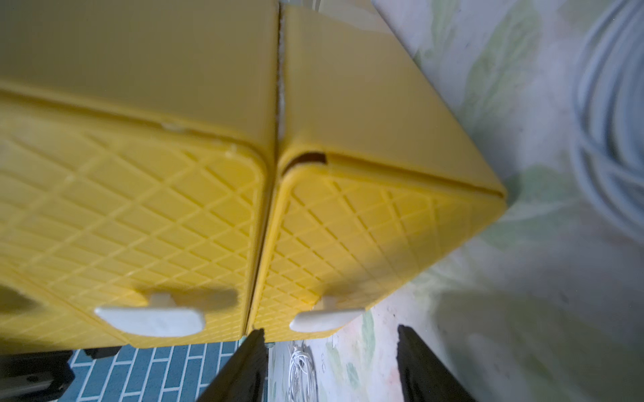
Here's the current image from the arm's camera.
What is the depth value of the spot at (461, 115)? 96mm
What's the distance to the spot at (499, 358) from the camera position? 72mm
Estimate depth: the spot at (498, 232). 77mm
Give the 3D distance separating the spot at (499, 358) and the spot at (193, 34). 130mm
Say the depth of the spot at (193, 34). 63mm
